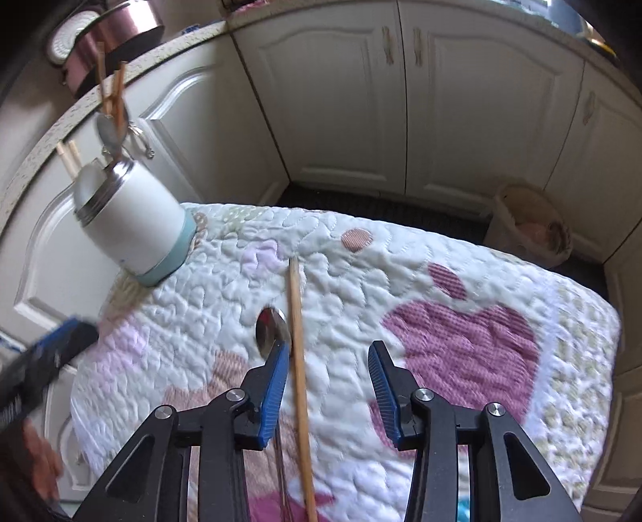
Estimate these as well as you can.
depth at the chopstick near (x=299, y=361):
162 mm
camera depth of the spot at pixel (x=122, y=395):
179 mm
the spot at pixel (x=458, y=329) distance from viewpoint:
153 mm
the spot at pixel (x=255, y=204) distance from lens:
805 mm
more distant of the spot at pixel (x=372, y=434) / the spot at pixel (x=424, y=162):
the spot at pixel (x=424, y=162)
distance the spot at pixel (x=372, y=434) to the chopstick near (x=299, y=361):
69 mm
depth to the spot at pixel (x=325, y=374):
161 mm
